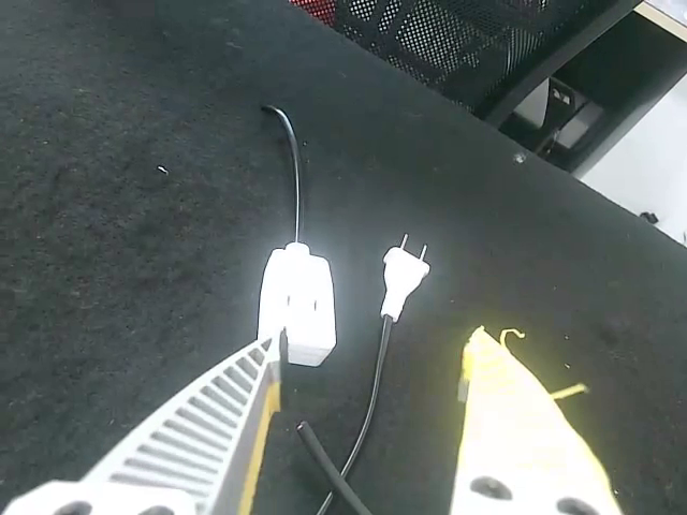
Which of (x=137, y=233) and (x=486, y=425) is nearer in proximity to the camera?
(x=486, y=425)

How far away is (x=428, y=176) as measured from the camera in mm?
335

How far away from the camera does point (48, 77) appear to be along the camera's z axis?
266 mm

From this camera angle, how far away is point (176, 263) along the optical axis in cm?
22.3

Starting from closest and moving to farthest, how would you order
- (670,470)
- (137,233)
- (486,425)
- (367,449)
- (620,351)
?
(486,425) < (367,449) < (137,233) < (670,470) < (620,351)

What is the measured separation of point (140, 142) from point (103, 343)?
118 mm

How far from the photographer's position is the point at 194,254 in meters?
0.23

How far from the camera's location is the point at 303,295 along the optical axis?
0.21 m

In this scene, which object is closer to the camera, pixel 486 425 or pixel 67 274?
pixel 486 425

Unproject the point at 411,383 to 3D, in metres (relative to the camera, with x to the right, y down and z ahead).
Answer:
(0.037, 0.061, 0.228)

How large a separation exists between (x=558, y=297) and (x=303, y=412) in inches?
7.41

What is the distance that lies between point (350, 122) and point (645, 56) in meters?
1.39

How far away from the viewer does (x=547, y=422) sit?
9.1 centimetres

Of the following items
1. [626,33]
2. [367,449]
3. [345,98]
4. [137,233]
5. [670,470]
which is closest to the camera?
[367,449]

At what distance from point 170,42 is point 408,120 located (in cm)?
17.6

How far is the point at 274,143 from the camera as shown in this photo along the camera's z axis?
298mm

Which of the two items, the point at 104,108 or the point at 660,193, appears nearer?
the point at 104,108

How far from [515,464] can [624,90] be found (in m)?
1.62

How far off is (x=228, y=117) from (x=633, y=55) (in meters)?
1.48

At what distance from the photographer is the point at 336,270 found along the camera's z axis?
0.25 m

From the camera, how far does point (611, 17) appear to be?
411 mm

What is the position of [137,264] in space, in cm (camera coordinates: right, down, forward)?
(-8.5, 0.5, 21.5)

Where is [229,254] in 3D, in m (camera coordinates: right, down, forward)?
(-0.049, 0.001, 0.236)
